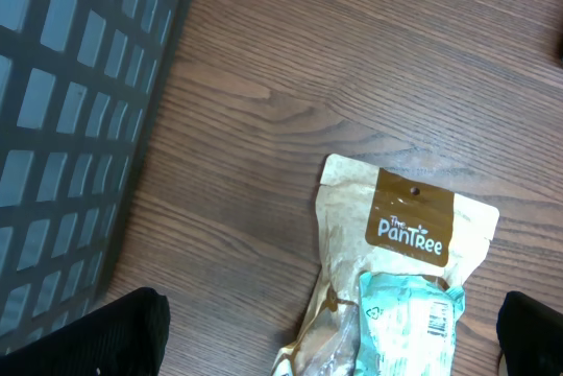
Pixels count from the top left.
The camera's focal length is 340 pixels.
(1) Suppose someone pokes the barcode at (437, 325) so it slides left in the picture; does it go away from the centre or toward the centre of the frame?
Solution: toward the centre
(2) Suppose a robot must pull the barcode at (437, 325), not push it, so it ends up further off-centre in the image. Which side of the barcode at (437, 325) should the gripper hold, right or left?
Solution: right
